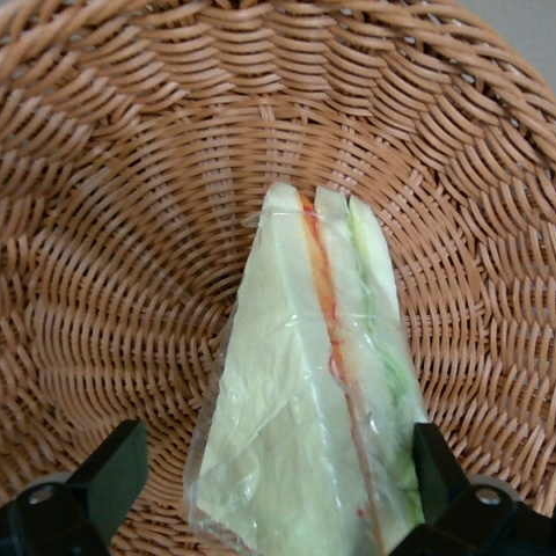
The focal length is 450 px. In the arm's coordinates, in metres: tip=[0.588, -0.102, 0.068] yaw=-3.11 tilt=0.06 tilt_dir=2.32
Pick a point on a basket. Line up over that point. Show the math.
Basket: at (118, 132)
Where the gripper would land: (282, 427)
Offset right in the picture ≈ -0.069 m
Offset up in the picture ≈ 0.109 m
Picture right, in the arm's axes = (cos(yaw), sin(yaw)) = (cos(-3.11), sin(-3.11)) = (-1.000, -0.032)
Picture up, in the arm's axes = (-sin(yaw), cos(yaw)) = (0.032, -1.000)
Move = offset right · picture right + offset up · picture up = -0.069 · (-1.000, -0.032) + 0.109 · (0.032, -1.000) = (0.072, -0.107) m
Goal = tip + move = (0.588, -0.102) + (0.072, -0.107) = (0.660, -0.209) m
Distance to move = √(0.072² + (-0.107)²) = 0.129 m
Lined up already (within 0.02 m)? 0.129 ≥ 0.02, so no
